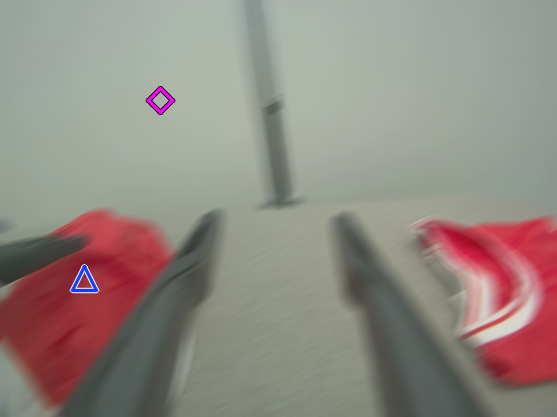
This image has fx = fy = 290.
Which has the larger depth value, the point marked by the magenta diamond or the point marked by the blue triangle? Between the point marked by the magenta diamond and the point marked by the blue triangle, the more distant from the lens is the point marked by the magenta diamond.
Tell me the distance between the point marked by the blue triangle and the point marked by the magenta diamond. The 3D distance between the point marked by the blue triangle and the point marked by the magenta diamond comes to 22.9 inches.
